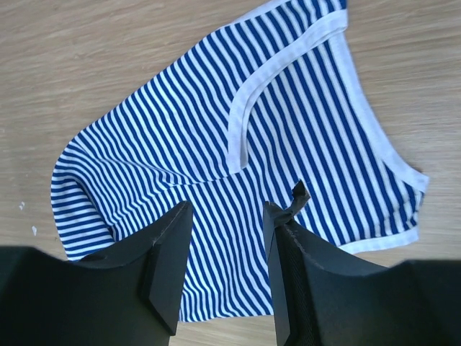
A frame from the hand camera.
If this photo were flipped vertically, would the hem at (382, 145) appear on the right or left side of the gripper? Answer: right
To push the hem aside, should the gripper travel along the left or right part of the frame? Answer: right
